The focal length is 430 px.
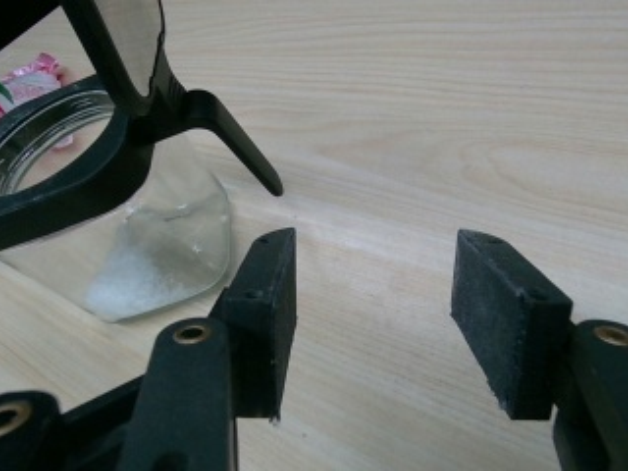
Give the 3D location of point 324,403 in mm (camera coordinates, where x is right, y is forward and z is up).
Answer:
(4, 155, -61)

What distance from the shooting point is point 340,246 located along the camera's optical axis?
19.4 cm

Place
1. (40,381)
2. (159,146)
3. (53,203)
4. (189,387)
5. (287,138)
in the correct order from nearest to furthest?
1. (189,387)
2. (53,203)
3. (159,146)
4. (40,381)
5. (287,138)

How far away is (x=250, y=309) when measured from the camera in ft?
0.239

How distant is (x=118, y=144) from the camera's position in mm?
144

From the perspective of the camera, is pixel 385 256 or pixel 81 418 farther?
pixel 385 256

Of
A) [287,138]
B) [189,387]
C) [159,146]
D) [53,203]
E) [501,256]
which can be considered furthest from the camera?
[287,138]

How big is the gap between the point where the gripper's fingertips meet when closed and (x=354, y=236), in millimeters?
83

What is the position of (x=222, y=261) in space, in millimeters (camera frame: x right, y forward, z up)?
(-43, 205, -13)

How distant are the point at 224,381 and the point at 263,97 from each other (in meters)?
0.255

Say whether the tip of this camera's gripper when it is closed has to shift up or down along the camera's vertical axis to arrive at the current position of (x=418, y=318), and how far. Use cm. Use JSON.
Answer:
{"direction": "down", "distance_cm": 2.6}

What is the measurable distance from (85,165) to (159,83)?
0.120 feet

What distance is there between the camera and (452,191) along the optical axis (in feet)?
0.627

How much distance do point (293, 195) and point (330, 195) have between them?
21 millimetres

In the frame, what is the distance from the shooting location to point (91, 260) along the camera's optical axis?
0.566ft

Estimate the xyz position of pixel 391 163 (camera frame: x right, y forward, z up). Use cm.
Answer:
(3.9, 21.3, 3.6)

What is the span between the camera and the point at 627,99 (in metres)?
0.189

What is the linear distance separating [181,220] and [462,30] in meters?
0.205

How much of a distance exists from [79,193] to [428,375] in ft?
0.431

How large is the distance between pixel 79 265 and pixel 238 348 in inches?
4.96

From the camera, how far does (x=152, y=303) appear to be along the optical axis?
197 mm

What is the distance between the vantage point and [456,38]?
0.845 ft

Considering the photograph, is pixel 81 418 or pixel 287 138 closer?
pixel 81 418

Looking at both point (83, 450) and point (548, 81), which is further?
point (548, 81)

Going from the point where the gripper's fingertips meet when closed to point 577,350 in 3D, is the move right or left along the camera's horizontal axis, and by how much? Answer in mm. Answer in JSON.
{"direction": "right", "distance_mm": 26}

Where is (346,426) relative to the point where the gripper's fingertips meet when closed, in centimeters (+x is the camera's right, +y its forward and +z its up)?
(-0.4, 3.6, -6.0)

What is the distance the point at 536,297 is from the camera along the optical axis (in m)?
0.070
